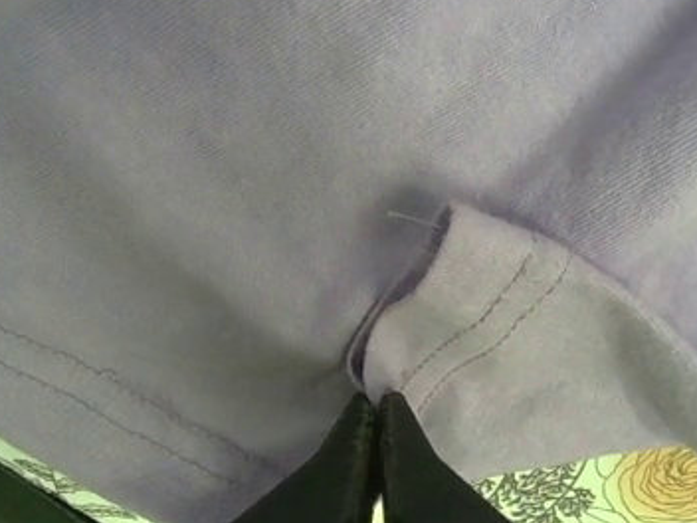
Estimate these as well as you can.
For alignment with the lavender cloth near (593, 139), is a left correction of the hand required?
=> Nope
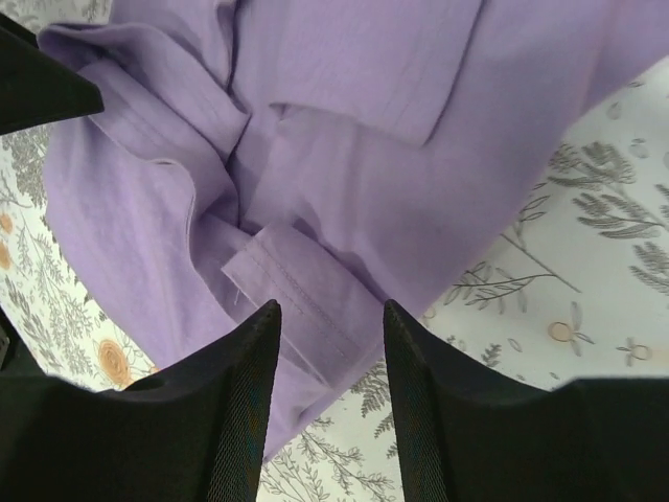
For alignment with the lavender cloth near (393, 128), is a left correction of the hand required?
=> Nope
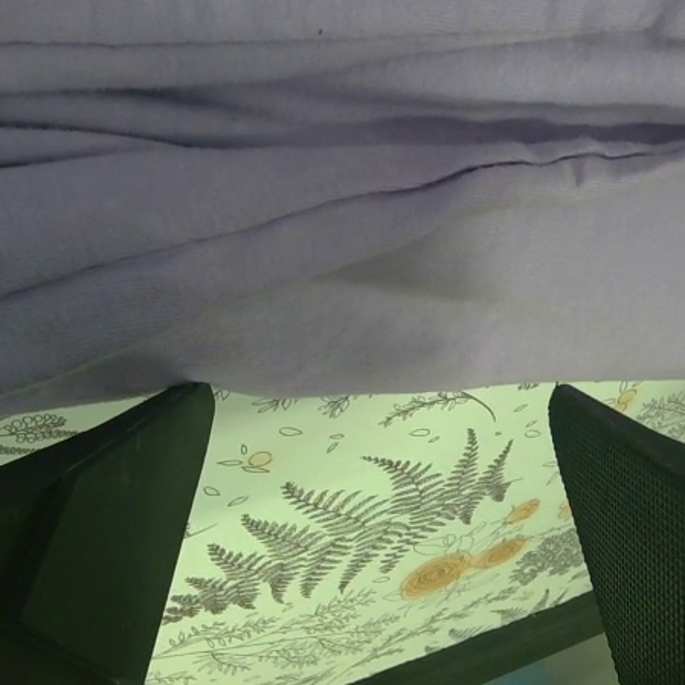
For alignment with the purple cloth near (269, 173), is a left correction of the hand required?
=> Yep
